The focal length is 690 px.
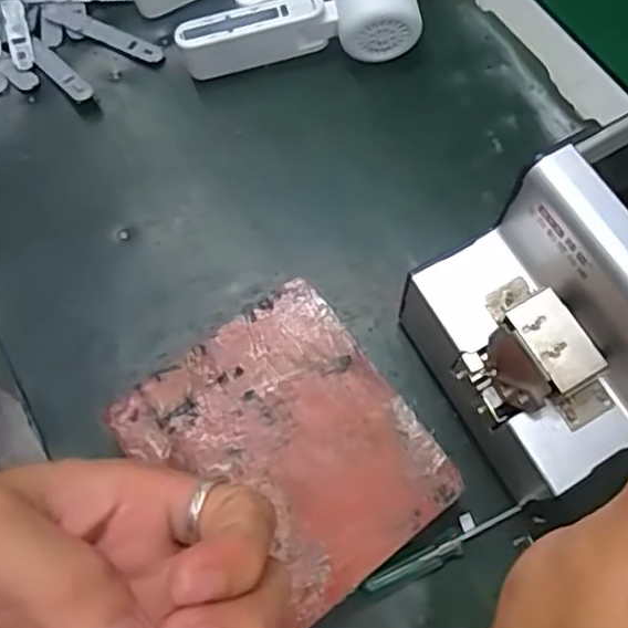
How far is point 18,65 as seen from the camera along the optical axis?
484 millimetres

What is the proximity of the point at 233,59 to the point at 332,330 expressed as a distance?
0.215 metres

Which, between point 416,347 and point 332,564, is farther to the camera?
point 416,347

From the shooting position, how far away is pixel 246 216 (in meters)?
0.453

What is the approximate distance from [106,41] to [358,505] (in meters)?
0.364

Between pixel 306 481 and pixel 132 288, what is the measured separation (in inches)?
6.59

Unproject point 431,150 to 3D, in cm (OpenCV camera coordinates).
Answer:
(8.3, -11.5, 46.6)

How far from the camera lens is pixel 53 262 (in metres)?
0.448

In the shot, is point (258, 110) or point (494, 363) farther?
point (258, 110)

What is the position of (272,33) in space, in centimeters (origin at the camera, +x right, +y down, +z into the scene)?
(-2.8, -19.2, 45.2)

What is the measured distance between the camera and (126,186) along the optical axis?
1.507 ft

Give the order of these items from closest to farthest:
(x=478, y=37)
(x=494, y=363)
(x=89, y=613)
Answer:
(x=89, y=613), (x=494, y=363), (x=478, y=37)

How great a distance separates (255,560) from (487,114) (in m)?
0.357

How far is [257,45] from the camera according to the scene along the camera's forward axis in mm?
459

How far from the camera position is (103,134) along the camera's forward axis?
47.4 cm

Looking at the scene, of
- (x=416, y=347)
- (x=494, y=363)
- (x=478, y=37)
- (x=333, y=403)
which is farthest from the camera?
(x=478, y=37)

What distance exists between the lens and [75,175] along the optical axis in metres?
0.462

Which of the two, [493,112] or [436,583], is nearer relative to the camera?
[436,583]

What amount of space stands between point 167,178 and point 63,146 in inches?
3.02

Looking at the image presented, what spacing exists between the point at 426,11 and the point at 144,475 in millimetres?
398

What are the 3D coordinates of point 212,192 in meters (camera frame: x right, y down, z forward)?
(-0.067, -0.083, 0.460)

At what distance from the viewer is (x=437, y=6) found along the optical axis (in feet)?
1.602

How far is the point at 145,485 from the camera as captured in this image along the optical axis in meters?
0.236
